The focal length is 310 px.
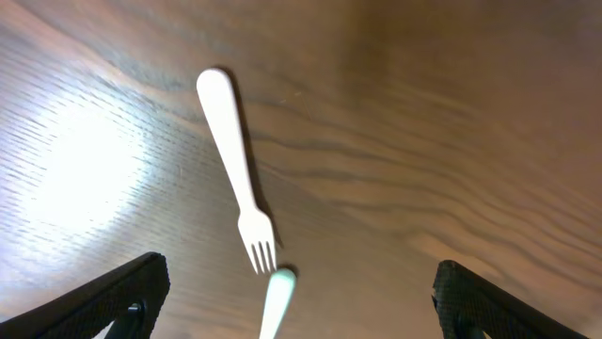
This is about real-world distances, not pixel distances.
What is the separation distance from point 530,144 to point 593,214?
113 mm

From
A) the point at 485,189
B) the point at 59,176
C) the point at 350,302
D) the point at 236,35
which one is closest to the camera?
the point at 236,35

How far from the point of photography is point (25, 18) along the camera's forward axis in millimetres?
179

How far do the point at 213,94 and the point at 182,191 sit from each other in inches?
3.12

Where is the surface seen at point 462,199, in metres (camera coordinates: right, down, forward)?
(0.142, 0.027, 0.263)

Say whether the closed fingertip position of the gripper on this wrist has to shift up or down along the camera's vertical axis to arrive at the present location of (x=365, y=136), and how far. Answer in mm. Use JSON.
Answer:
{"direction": "up", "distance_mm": 59}

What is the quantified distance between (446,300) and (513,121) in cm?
21.3

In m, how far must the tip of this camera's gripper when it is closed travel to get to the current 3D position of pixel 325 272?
0.193

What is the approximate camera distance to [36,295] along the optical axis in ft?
0.825

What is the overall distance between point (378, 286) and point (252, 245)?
0.426 feet

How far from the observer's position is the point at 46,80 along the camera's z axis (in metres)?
0.192

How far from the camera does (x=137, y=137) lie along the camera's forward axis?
212 millimetres

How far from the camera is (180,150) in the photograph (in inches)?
8.63

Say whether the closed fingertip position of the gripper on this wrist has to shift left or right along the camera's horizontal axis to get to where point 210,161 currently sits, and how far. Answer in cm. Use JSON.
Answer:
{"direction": "left", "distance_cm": 6.4}

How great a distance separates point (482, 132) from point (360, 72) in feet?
0.371

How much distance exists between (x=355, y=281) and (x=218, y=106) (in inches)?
7.78

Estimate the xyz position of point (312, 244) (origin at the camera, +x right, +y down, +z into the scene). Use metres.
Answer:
(0.013, 0.065, 0.263)

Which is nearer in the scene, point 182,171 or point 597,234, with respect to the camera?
point 182,171

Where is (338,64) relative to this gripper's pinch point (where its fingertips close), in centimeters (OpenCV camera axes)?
(2.8, -10.6, 11.4)

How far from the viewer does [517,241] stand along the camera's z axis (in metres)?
0.289

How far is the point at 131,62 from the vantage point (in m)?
0.194

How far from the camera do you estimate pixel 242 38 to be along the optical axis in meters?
0.196

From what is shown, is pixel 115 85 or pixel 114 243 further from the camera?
pixel 114 243

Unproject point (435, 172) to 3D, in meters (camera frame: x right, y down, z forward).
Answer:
(0.112, 0.004, 0.250)

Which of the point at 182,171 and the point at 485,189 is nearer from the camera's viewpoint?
the point at 182,171

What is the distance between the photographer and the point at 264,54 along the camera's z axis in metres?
0.201

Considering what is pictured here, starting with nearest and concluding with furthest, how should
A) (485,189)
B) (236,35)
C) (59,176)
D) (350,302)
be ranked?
(236,35) < (59,176) < (485,189) < (350,302)
